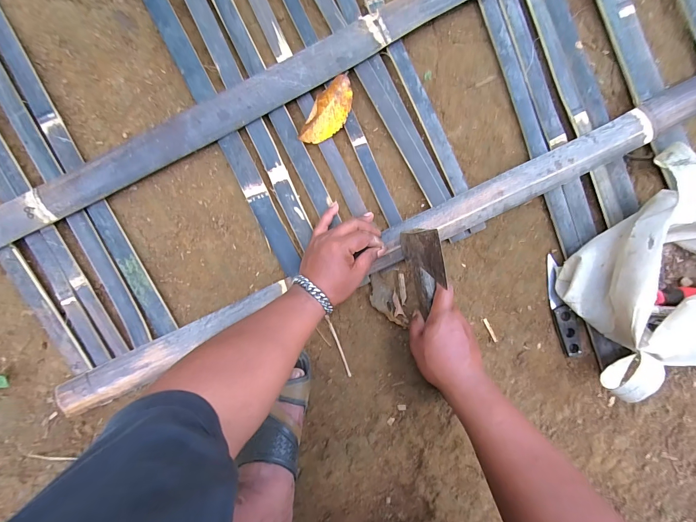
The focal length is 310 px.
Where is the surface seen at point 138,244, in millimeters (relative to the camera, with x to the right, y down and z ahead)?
(-322, -25, 475)

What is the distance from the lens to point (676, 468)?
0.47m

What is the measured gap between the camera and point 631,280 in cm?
38.7

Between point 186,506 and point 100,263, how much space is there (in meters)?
0.44

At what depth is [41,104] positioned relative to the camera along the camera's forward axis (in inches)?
17.75

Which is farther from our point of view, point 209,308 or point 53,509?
point 209,308

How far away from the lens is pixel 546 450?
11.64 inches

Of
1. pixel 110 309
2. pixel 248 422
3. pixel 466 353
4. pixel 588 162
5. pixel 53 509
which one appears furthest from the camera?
pixel 110 309

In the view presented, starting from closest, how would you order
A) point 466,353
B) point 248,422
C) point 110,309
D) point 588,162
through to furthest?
point 248,422, point 466,353, point 588,162, point 110,309

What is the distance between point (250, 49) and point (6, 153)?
0.39 meters

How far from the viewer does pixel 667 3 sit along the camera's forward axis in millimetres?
448

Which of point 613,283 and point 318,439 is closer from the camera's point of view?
point 613,283

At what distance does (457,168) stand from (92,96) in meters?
0.56

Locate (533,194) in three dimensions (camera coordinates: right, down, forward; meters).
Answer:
(0.266, -0.095, 0.442)

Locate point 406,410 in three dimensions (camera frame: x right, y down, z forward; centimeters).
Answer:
(9.1, 23.2, 48.1)

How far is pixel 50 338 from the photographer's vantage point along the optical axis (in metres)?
0.48

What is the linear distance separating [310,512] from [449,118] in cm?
65.1

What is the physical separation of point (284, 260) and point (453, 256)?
0.26 meters

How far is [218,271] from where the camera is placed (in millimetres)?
482

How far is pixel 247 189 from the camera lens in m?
0.45

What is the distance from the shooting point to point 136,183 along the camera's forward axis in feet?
1.53

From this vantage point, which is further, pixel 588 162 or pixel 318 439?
pixel 318 439

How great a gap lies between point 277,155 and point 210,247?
6.88 inches
